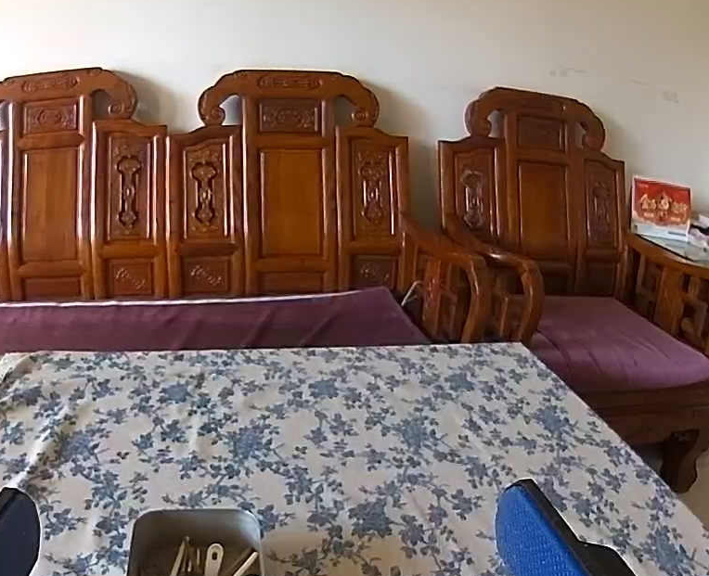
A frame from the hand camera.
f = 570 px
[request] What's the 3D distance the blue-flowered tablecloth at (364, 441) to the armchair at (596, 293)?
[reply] 1.37 m
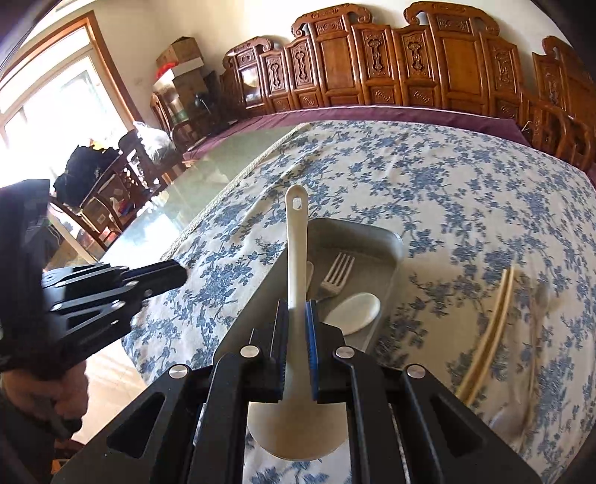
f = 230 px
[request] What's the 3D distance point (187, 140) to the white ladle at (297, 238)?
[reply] 1.78 m
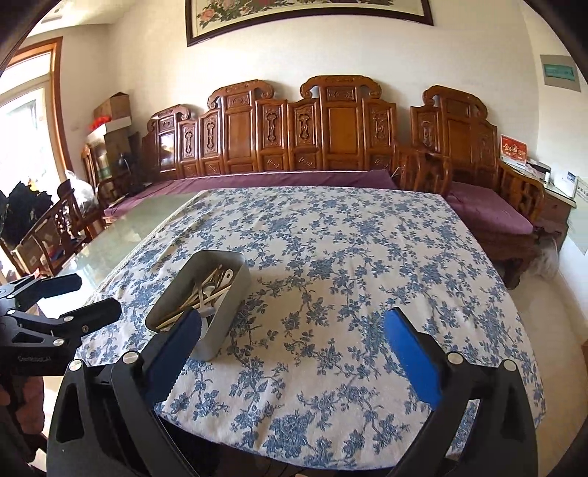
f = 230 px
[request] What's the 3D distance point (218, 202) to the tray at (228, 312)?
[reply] 0.55 m
